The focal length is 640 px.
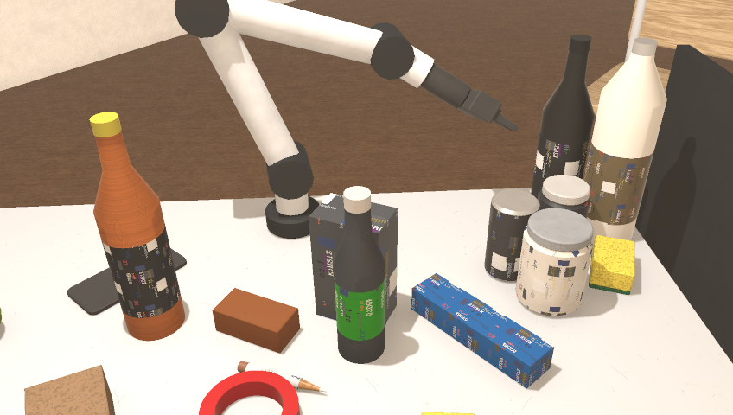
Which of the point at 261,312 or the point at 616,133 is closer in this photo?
the point at 261,312

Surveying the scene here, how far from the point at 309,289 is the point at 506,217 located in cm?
29.5

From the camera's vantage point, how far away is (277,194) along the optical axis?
3.217ft

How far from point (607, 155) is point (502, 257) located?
0.215m

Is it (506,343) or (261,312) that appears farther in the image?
(261,312)

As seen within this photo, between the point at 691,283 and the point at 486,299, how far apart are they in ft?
1.208

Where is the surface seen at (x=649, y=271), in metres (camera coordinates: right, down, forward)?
(0.417, 0.095, 0.940)

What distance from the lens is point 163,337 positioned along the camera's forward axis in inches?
33.03

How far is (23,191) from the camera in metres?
2.380

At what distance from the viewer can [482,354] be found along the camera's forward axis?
31.34 inches

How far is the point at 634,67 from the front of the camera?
0.869 m

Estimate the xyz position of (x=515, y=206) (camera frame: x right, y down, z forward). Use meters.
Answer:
(0.203, -0.002, 0.870)

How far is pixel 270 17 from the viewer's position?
0.872 meters

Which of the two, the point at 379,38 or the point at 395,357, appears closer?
the point at 395,357

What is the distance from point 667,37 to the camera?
2.008 m

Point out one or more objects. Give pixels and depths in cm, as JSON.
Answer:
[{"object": "jar", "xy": [554, 261], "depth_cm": 80.9}]

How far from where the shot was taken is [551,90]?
3.117 meters

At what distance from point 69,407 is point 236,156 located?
6.470 feet
